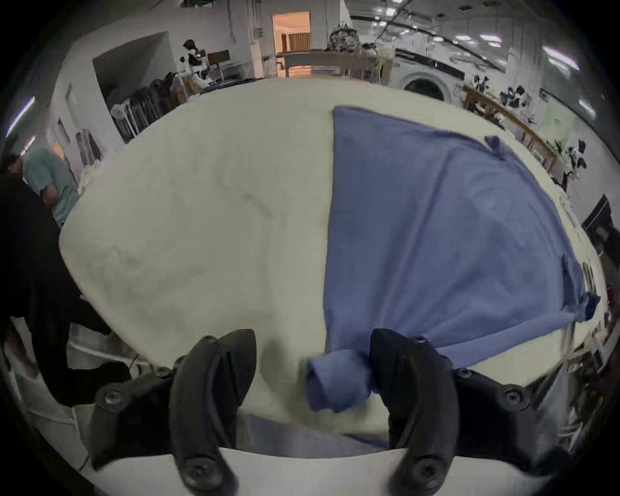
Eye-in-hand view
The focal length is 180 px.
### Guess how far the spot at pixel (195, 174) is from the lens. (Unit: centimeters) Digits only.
22.6

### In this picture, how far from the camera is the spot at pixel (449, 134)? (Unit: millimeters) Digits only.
273

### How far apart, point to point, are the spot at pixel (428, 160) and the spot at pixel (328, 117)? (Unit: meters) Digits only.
0.197

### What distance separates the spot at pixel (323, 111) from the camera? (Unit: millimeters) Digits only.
311

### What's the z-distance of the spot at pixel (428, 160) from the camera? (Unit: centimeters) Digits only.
23.7

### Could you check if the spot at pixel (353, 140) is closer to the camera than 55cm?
Yes

